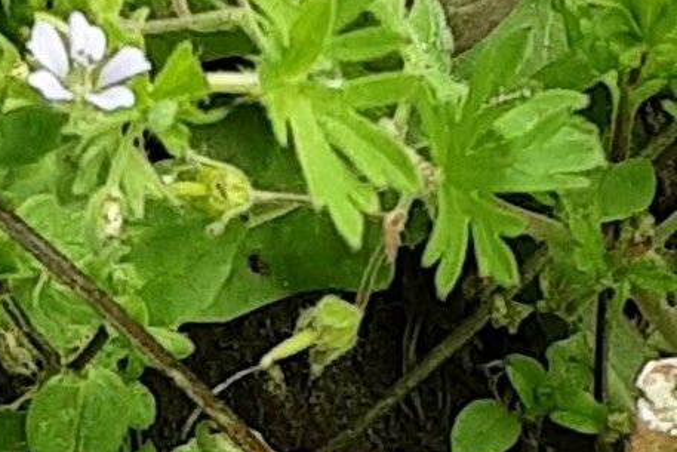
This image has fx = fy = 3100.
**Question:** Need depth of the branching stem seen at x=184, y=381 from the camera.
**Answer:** 8.6 inches

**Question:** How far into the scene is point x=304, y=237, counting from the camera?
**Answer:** 10.0 inches

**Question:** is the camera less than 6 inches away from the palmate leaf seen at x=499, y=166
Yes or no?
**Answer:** No

